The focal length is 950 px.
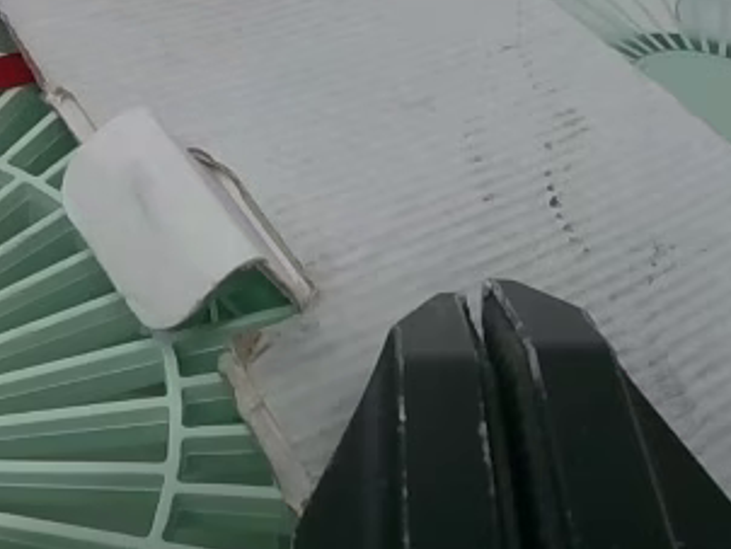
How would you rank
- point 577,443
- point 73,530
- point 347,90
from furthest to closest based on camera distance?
point 347,90 > point 73,530 > point 577,443

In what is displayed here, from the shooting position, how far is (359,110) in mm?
137

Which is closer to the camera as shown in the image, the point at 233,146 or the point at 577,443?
the point at 577,443

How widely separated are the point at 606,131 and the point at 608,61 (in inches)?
0.79

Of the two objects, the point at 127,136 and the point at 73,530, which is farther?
the point at 127,136

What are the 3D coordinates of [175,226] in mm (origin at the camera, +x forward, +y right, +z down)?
(106, -21, -5)

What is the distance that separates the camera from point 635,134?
0.140 metres

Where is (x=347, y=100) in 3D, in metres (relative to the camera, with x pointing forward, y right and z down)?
(0.138, -0.003, -0.025)

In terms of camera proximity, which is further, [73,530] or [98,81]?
[98,81]

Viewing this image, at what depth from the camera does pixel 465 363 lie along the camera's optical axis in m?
0.083

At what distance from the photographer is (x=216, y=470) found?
0.330ft

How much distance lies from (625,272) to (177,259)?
0.055 m

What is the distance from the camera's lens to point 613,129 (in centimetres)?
14.0

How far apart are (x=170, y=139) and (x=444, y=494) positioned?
0.063m

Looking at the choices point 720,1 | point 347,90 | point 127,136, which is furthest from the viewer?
point 720,1

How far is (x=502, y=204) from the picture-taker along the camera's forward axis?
0.125m

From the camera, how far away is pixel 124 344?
0.107 metres

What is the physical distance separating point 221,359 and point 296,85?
0.052 m

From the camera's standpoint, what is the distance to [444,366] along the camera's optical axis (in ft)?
0.270

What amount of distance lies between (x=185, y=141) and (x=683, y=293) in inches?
2.67

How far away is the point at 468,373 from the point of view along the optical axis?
0.265 feet

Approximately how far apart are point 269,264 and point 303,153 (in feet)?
0.090

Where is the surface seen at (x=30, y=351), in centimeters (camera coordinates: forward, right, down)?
(10.8, -3.8, 0.9)
